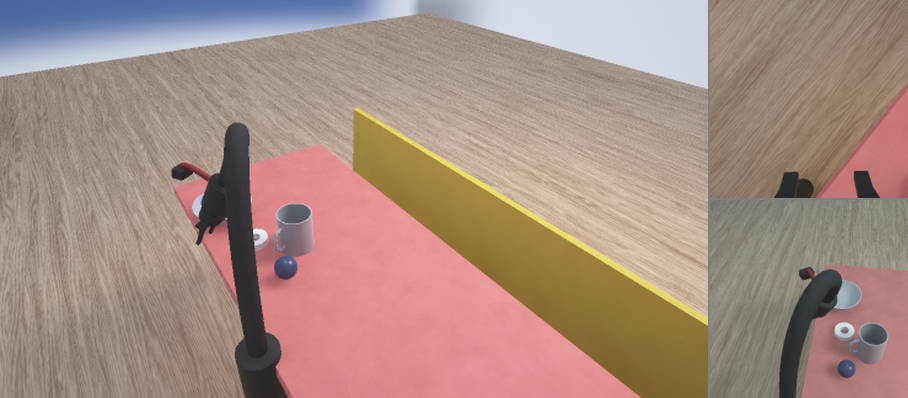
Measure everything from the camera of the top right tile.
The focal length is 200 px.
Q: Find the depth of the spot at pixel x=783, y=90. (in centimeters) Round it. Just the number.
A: 96
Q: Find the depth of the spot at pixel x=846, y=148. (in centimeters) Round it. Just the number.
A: 86
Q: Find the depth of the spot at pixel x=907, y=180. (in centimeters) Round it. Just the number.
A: 22
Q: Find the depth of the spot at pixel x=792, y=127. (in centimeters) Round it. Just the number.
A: 93
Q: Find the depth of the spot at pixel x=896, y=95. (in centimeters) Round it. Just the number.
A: 85
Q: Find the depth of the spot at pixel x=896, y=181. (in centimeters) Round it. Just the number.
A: 22
